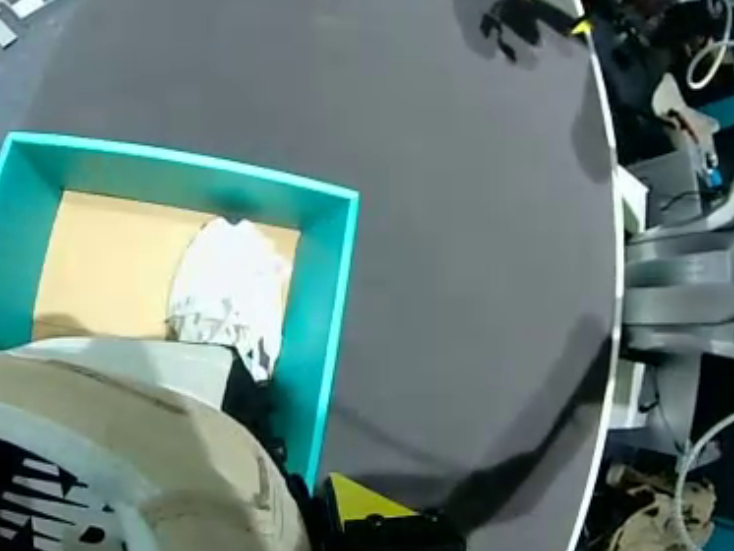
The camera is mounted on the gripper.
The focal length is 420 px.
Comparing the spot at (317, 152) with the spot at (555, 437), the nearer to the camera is the spot at (317, 152).
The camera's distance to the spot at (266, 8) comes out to 47.6cm.
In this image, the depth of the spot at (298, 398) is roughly 34.8cm.
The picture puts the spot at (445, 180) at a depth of 55.7cm.
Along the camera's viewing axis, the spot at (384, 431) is 48.1cm out.
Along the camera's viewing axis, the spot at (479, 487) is 53.7cm out.
